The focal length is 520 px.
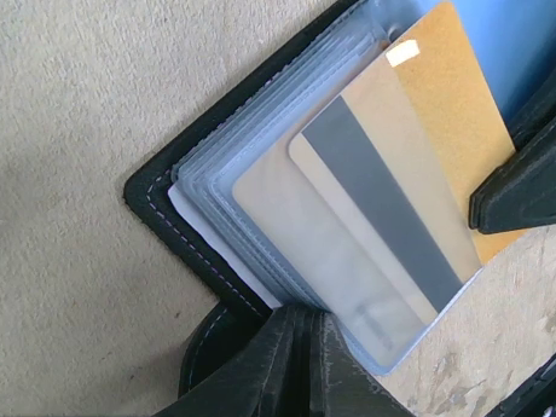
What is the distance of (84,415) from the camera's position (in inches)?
5.24

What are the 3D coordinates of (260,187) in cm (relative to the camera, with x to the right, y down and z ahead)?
(-0.4, -0.5, 12.0)

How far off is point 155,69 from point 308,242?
5.3cm

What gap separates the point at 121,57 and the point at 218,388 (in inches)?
2.78

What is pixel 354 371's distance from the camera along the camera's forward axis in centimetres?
9.3

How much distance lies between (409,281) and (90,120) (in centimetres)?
9.6

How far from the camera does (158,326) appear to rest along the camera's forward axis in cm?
13.6

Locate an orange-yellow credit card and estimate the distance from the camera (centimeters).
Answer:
[440, 97], 13.5 centimeters

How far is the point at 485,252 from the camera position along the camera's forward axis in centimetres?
16.4

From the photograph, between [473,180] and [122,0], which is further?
[473,180]

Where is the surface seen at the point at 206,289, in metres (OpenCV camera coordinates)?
(-0.019, 0.021, 0.139)

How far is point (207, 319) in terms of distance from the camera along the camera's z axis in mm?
141

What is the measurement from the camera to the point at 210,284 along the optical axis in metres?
0.14

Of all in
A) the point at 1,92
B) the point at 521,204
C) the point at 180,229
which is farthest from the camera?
the point at 521,204

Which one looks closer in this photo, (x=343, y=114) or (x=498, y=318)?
(x=343, y=114)

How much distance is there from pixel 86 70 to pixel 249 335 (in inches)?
3.11

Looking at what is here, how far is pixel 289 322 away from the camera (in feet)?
0.42

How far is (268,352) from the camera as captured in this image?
10.4cm
